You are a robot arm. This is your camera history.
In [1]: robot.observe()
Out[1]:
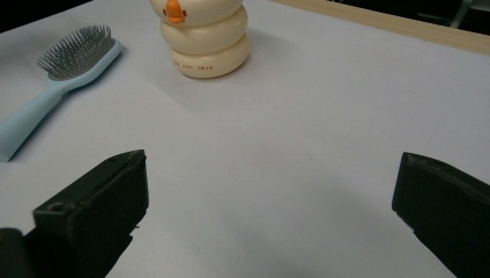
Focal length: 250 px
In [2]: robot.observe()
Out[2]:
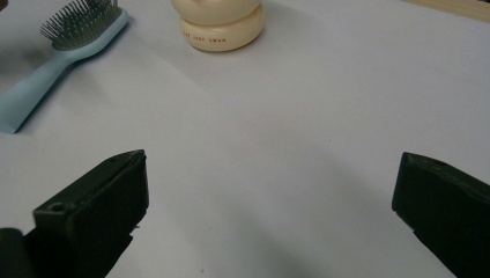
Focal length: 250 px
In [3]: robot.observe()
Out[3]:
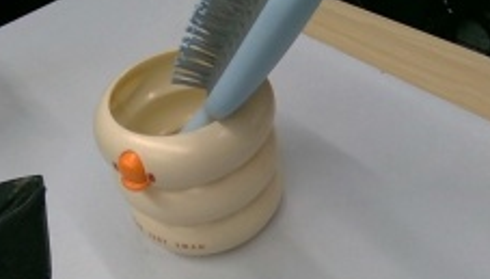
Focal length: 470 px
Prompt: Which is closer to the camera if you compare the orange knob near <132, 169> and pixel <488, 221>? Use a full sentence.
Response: Out of the orange knob near <132, 169> and pixel <488, 221>, closest to the camera is the orange knob near <132, 169>.

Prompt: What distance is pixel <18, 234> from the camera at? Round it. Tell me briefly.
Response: The depth at pixel <18, 234> is 3 inches.

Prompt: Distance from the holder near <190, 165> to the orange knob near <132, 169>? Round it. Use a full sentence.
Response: A straight line from the orange knob near <132, 169> to the holder near <190, 165> would be 1 inch long.

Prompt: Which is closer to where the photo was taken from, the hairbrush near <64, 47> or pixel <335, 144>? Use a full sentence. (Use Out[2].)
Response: Measured from the camera, the closer of the hairbrush near <64, 47> and pixel <335, 144> is pixel <335, 144>.

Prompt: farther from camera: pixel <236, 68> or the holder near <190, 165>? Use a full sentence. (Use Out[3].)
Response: Checking pixel <236, 68> against the holder near <190, 165>, the farther from the camera turns out to be the holder near <190, 165>.

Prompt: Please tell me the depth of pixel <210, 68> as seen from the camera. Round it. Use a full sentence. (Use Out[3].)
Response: Relative to the camera, pixel <210, 68> sits at a depth of 8 inches.

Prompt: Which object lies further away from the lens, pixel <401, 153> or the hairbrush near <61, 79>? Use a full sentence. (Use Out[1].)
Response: Between pixel <401, 153> and the hairbrush near <61, 79>, the greater distance from the camera belongs to the hairbrush near <61, 79>.

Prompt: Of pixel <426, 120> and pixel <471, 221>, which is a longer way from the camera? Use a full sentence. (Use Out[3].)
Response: Between pixel <426, 120> and pixel <471, 221>, the more distant from the lens is pixel <426, 120>.

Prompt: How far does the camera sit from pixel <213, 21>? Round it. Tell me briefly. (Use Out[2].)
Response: Looking through the camera, pixel <213, 21> is about 10 inches away.

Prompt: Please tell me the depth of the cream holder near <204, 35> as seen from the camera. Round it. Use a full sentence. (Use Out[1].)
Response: The distance between the lens and the cream holder near <204, 35> is 10 inches.

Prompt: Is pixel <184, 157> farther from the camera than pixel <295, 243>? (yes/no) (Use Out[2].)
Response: Yes

